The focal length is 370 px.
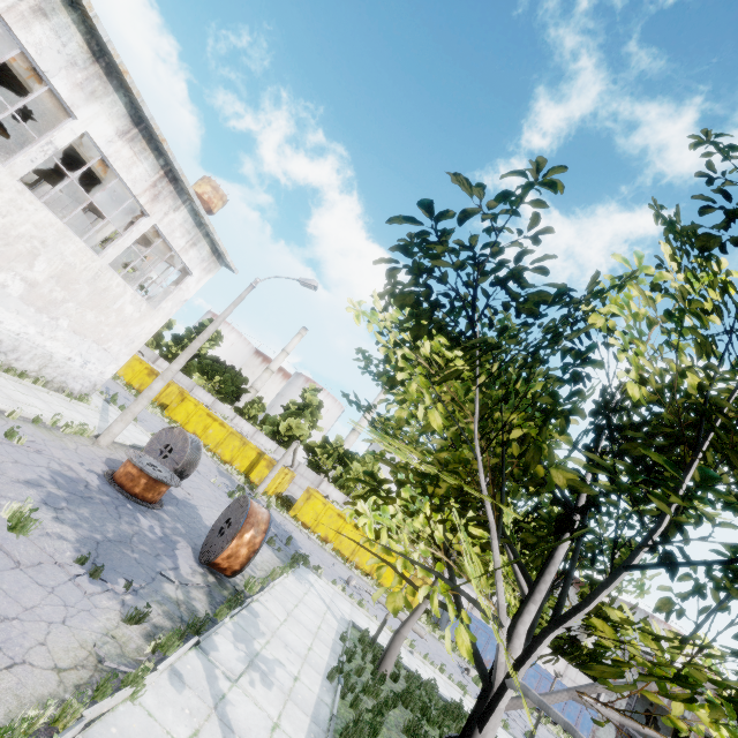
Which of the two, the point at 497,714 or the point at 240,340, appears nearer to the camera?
the point at 497,714

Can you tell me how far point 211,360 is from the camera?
4381 cm

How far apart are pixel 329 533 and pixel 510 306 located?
94.0 feet

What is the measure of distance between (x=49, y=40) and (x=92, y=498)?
12455 mm

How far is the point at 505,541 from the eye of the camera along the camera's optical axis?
3.71 m

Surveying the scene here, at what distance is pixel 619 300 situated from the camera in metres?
4.15

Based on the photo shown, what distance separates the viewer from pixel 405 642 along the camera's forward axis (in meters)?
17.2

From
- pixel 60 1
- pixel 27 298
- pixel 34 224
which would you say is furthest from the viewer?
pixel 27 298

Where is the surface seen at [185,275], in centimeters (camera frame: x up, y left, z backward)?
(511, 999, -2005)

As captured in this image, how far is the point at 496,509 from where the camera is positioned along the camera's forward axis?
3598mm

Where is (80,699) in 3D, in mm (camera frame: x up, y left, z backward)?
(-4099, 3584, -4578)

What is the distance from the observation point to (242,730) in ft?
19.4

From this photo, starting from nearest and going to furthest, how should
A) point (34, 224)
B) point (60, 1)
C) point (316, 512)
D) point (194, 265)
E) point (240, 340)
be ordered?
point (60, 1) < point (34, 224) < point (194, 265) < point (316, 512) < point (240, 340)

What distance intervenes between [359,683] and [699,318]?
41.0 feet

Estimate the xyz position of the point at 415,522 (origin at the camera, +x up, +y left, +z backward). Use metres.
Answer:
(-1.63, -0.50, -3.92)

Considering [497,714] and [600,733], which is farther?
[600,733]

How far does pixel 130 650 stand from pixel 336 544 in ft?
78.6

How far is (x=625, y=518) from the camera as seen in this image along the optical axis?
21.5 ft

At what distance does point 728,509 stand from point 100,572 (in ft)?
29.0

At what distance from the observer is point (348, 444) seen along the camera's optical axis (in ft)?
223

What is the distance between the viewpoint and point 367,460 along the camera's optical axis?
39344 millimetres

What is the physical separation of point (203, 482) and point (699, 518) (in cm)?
2017

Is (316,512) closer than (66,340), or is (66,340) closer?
(66,340)
